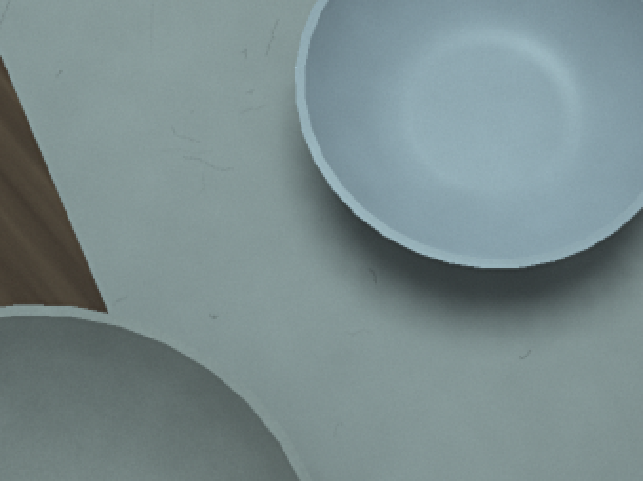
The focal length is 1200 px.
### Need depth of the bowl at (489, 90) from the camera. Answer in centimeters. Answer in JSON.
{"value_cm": 39.7}

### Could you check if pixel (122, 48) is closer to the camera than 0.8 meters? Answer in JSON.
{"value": true}

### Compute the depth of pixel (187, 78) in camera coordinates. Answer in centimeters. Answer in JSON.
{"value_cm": 40.6}

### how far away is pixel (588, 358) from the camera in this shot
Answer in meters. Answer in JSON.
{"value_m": 0.371}

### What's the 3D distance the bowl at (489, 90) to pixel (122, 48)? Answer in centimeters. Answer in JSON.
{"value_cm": 12.2}

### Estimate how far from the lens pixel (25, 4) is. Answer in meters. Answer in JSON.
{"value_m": 0.417}

